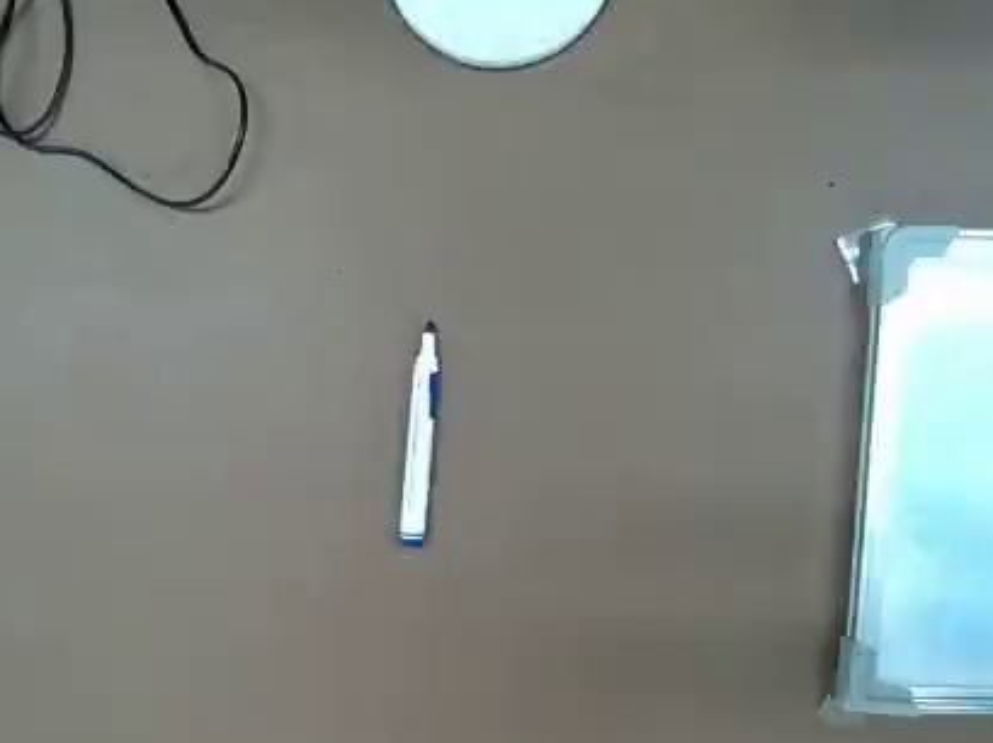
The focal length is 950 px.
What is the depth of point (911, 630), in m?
0.579
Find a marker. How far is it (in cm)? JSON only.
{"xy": [418, 438], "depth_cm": 58.0}
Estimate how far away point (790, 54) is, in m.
0.552
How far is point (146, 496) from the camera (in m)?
0.596
